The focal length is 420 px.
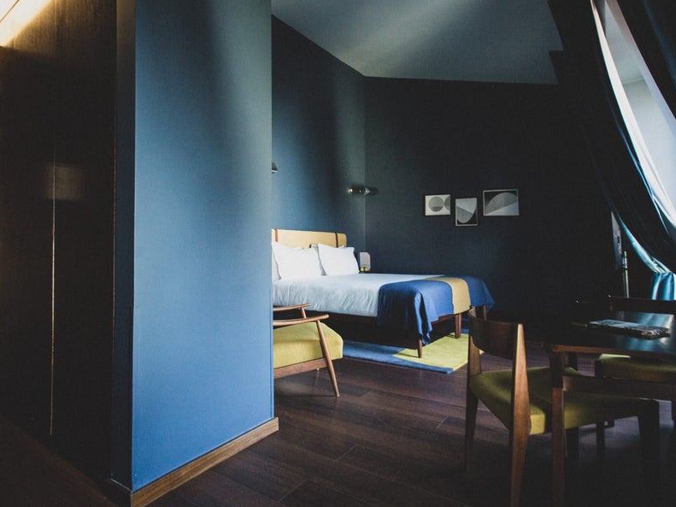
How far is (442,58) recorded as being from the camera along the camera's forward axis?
6.01 metres

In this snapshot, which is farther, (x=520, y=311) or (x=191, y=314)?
(x=520, y=311)

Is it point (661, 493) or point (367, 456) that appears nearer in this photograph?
point (661, 493)

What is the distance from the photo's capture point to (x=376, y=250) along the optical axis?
6.98 m

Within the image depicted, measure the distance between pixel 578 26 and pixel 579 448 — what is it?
113 inches

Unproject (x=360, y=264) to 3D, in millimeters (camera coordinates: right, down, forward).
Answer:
(333, 175, 6681)

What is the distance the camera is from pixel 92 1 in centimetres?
185

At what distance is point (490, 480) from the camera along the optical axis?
190 centimetres

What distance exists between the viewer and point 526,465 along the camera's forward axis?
207 centimetres

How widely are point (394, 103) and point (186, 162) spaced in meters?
5.67

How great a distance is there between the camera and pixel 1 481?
5.80ft

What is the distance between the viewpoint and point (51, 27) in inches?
82.4

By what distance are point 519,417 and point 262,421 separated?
135 centimetres

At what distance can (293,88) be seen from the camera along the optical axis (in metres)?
5.64

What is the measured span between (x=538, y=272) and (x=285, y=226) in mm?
3532

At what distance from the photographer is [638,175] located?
3.40 metres

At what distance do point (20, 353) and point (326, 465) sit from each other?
1.89 metres

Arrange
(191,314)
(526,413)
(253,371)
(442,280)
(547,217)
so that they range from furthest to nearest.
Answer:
(547,217)
(442,280)
(253,371)
(191,314)
(526,413)

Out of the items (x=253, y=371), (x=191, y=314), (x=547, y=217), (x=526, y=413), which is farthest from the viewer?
(x=547, y=217)

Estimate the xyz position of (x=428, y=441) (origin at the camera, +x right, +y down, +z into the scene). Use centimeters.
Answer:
(48, 100, 227)

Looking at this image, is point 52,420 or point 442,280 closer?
point 52,420

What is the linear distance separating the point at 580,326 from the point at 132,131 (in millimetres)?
2166

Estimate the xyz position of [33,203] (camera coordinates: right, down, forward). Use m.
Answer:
(-1.74, -0.28, 2.25)
